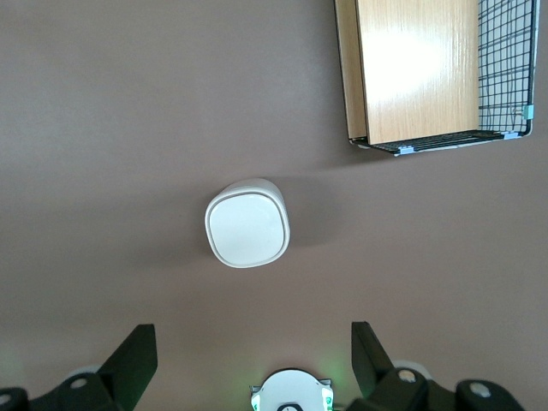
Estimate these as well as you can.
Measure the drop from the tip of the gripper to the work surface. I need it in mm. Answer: 510
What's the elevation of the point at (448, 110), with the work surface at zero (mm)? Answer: 163
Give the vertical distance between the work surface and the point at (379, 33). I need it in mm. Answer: 162
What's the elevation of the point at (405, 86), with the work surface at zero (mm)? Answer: 163
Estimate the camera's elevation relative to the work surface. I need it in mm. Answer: 648
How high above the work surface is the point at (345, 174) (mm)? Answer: 0
